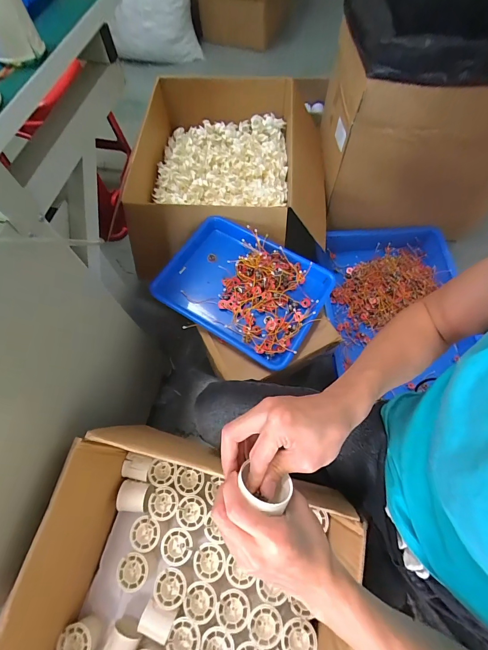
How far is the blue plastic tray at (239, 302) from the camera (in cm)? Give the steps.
Endpoints: (182, 246), (312, 327)
Physical span ≈ 32.7 cm
Apparent span = √((312 − 182)² + (327 − 246)²) = 153 px
Focal length ≈ 320 px
Distance from the camera = focal length × physical span ÷ apparent span = 320 × 32.7 ÷ 153 = 68.4 cm
